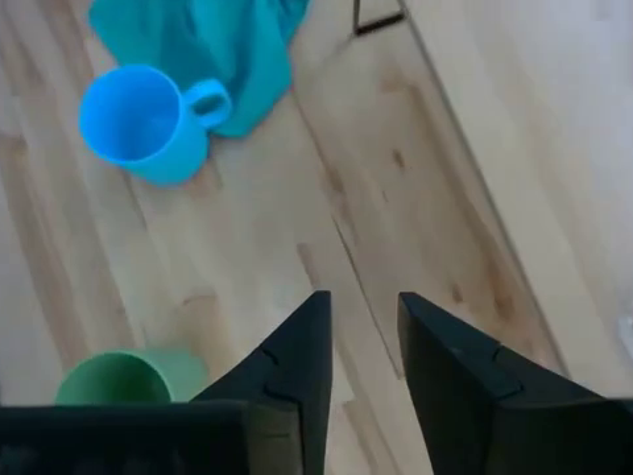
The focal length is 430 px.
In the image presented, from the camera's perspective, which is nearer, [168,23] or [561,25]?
[561,25]

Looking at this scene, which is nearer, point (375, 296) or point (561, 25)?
point (561, 25)

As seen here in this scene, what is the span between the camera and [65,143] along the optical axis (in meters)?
0.450

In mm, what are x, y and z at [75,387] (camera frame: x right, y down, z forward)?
(-166, 103, 302)

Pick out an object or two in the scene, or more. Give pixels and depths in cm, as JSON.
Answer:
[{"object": "blue cup", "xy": [140, 119], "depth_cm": 40.8}, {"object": "teal cloth", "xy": [199, 38], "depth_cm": 42.3}, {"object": "green cup", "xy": [119, 380], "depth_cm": 34.9}]

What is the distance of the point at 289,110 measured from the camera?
17.35 inches

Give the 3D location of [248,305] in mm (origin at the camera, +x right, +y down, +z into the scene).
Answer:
(-65, 66, 419)

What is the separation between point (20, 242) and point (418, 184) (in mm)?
402

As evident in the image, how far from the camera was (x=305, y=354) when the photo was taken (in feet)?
0.235

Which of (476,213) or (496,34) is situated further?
(476,213)

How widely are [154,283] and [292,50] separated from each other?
0.274 m

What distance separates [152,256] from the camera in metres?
0.430

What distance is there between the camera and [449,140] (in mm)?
428

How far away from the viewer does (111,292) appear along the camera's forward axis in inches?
16.85

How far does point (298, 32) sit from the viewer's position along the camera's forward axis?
1.477 feet

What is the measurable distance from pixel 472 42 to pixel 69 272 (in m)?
0.415

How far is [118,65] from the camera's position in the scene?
457mm

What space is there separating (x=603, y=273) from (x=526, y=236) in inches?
2.05
